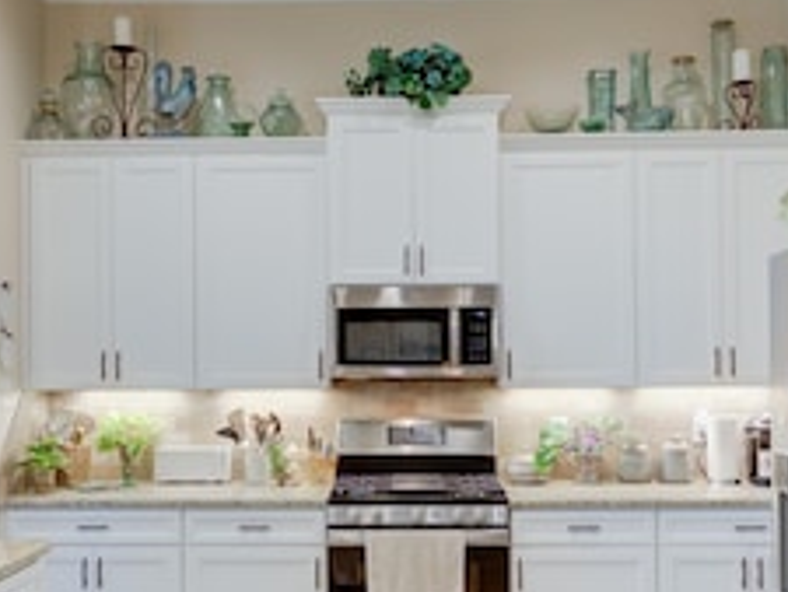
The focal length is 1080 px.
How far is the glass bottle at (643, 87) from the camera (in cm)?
480.9
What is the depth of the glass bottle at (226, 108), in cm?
480.1
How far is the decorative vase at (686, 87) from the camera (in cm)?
475.4
